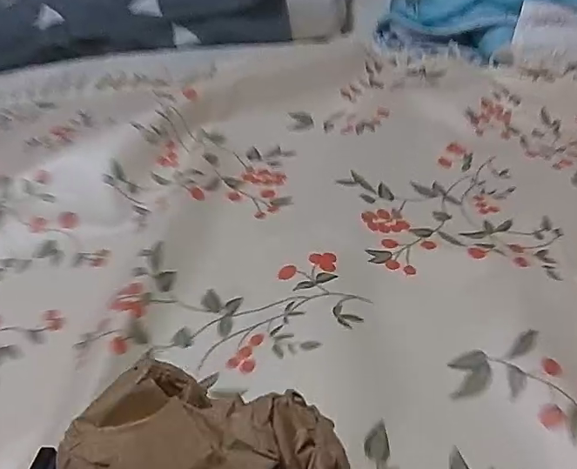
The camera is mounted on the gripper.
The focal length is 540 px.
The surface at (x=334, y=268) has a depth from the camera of 0.284m.
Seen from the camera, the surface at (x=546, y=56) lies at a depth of 0.463m.
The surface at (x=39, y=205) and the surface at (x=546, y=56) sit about 0.467m from each other.
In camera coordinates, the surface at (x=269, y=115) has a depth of 0.417m.
